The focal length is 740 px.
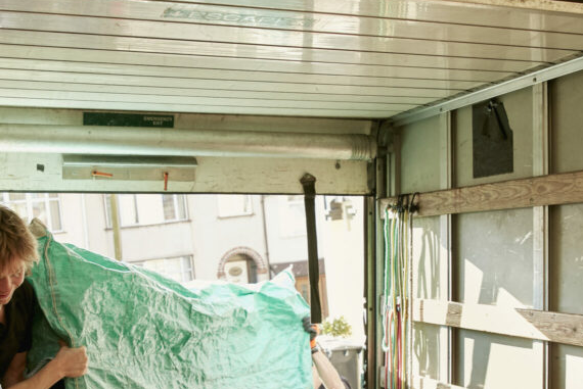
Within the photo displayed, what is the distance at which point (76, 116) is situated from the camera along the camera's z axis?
3.30m

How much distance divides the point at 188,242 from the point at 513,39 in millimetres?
12254

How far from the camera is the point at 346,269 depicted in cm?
830

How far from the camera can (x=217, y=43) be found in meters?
2.30

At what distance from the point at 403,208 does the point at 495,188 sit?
658 mm

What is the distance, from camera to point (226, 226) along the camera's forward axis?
14.4 m

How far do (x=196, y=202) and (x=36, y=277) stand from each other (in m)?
11.7

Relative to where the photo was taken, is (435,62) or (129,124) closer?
(435,62)

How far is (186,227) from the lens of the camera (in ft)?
46.6

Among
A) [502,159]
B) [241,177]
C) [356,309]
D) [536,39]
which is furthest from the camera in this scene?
[356,309]

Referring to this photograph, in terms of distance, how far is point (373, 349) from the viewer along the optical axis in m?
3.82

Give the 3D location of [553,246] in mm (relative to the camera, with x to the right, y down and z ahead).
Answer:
(943, 193, 2704)

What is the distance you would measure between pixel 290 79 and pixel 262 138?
666 mm

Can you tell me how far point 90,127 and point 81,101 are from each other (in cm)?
19

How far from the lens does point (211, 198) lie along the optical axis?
1373 cm

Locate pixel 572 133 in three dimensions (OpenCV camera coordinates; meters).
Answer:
(0.98, -0.21, 2.67)

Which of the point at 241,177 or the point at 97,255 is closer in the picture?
the point at 97,255

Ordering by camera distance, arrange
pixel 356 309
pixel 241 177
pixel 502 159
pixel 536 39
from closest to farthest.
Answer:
pixel 536 39 < pixel 502 159 < pixel 241 177 < pixel 356 309

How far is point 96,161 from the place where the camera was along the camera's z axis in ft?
11.2

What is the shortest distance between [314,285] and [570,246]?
4.11 feet

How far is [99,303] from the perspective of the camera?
2543 millimetres

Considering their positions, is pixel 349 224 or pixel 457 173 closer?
pixel 457 173

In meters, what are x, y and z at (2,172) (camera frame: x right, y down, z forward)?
(-1.28, -0.09, 3.29)
